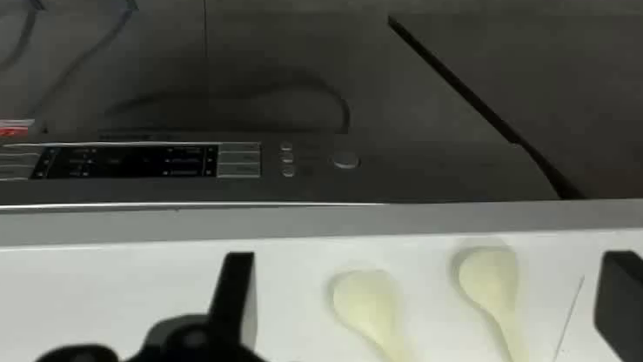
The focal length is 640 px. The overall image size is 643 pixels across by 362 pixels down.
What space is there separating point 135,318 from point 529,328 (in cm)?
24.4

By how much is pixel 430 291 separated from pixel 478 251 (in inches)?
1.51

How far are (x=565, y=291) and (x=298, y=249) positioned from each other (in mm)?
170

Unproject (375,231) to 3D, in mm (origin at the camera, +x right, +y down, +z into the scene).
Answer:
(31, 29, 371)

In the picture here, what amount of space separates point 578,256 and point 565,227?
2.2 cm

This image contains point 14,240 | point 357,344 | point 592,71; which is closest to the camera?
point 14,240

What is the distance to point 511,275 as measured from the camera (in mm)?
387

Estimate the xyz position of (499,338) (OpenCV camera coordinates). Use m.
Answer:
(0.113, 0.101, 0.407)

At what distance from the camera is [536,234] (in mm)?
378

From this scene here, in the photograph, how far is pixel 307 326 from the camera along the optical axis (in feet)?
1.277

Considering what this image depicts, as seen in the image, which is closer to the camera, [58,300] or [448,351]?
[58,300]

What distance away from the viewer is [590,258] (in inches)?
15.35

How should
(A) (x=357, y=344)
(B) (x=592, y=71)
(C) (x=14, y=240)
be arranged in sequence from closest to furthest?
(C) (x=14, y=240) → (A) (x=357, y=344) → (B) (x=592, y=71)

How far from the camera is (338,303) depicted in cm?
38.0

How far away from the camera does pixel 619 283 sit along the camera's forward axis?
149 millimetres

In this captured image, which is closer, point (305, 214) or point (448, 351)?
point (305, 214)

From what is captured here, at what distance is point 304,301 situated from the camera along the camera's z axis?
381 millimetres

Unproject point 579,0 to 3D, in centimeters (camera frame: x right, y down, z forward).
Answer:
(43.8, -30.8, 110.4)

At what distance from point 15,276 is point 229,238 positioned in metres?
0.121

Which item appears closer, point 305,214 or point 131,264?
point 131,264

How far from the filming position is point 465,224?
38.0 cm

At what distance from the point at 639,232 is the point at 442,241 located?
120mm

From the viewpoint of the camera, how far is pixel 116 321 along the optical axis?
373 mm
